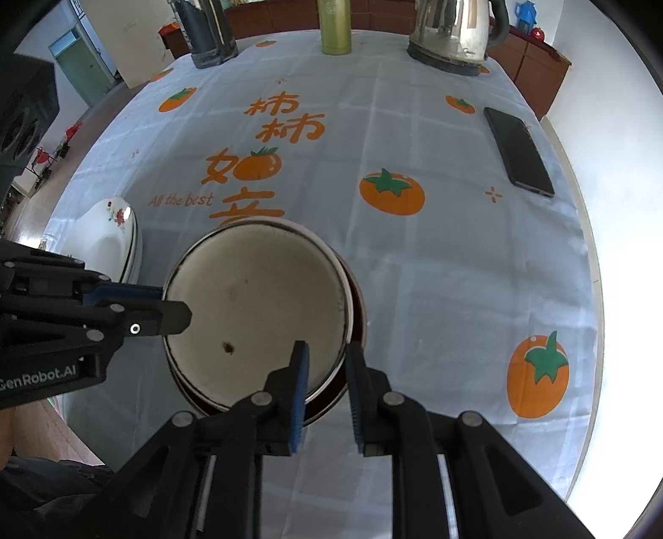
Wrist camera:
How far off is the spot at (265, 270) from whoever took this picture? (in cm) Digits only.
15.0
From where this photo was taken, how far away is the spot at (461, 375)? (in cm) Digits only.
17.4
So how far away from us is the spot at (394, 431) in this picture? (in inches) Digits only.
2.6
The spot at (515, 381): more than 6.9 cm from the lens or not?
yes
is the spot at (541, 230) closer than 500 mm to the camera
yes
